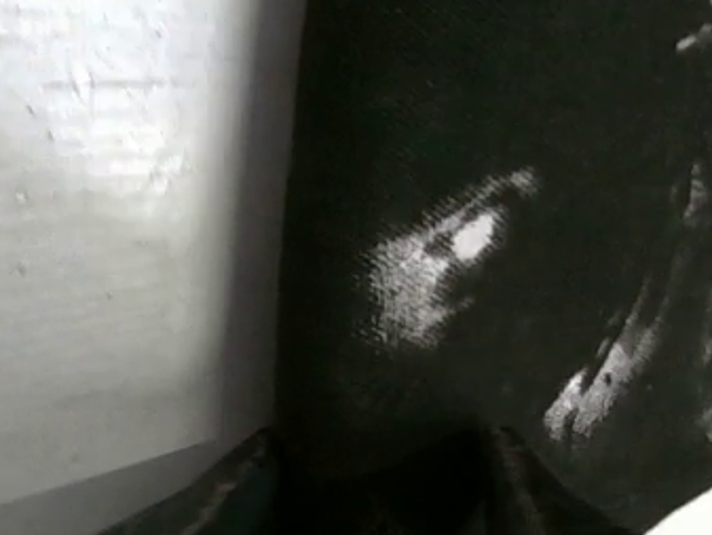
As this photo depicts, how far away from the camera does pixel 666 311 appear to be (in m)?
0.18

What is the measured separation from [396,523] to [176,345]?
5.0 cm

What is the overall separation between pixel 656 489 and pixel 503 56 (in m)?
0.14

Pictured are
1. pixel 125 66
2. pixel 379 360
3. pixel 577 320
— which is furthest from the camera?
pixel 577 320

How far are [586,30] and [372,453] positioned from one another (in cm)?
7.6

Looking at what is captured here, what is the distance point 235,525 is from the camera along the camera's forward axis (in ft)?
0.36

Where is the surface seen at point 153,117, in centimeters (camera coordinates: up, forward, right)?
(1.9, 11.2, -2.6)

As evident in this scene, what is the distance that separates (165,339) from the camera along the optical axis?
125mm

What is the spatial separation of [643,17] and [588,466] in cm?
9.7

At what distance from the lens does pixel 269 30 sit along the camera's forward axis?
119mm

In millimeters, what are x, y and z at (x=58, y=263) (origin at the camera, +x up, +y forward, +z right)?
(0, 110, -38)

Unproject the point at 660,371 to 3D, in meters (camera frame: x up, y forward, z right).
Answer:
(-0.024, 0.189, 0.071)

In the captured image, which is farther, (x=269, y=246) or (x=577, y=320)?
(x=577, y=320)

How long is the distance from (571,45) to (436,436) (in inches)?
2.70

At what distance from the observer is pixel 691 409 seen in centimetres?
20.4

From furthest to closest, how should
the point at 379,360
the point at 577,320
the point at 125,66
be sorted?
the point at 577,320, the point at 379,360, the point at 125,66

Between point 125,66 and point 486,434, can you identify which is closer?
point 125,66

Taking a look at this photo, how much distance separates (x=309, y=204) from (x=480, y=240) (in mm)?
30

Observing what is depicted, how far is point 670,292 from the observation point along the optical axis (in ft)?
0.59

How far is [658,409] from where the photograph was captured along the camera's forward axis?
19.4 centimetres

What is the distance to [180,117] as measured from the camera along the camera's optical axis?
0.11m

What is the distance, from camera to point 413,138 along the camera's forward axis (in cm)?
12.0
